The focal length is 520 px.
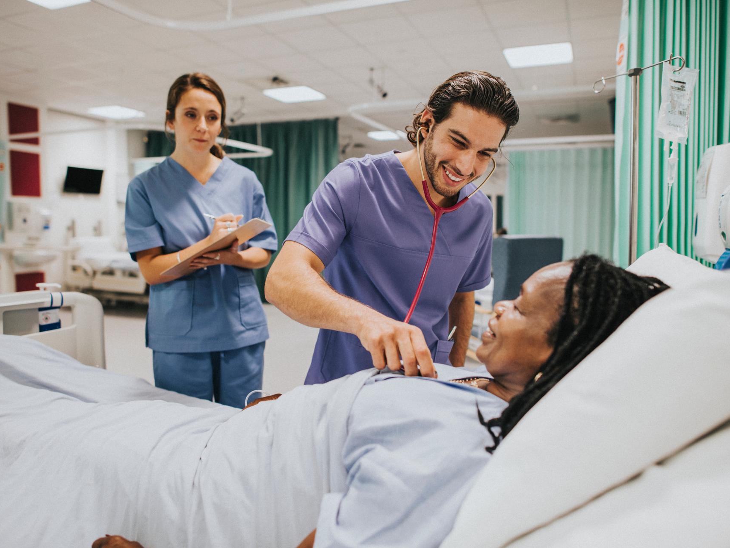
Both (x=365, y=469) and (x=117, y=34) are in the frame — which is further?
(x=117, y=34)

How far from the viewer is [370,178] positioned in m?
1.25

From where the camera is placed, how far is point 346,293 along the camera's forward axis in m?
1.28

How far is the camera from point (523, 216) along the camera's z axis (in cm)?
586

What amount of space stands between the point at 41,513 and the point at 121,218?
7115mm

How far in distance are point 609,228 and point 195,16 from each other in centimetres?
462

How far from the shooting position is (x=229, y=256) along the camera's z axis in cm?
163

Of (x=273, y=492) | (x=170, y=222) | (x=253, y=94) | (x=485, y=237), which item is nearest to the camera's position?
(x=273, y=492)

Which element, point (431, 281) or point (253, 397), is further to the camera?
point (253, 397)

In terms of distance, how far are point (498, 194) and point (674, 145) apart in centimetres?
760

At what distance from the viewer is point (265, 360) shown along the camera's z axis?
13.1 ft

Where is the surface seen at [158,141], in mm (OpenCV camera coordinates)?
(-3037, -1945, 7542)

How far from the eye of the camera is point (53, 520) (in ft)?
3.20

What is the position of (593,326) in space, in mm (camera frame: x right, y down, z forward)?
(359, 82, 820)

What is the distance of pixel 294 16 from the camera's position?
85.7 inches

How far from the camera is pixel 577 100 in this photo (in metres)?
5.66

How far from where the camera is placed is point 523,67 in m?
4.61

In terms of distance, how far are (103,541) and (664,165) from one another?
1.85 metres

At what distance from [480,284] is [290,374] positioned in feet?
7.98

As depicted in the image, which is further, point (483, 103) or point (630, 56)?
point (630, 56)

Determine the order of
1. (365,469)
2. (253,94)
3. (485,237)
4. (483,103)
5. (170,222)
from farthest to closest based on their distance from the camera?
(253,94) → (170,222) → (485,237) → (483,103) → (365,469)

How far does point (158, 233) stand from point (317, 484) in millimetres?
1154

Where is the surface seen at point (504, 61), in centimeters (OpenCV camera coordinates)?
(119, -182, 445)
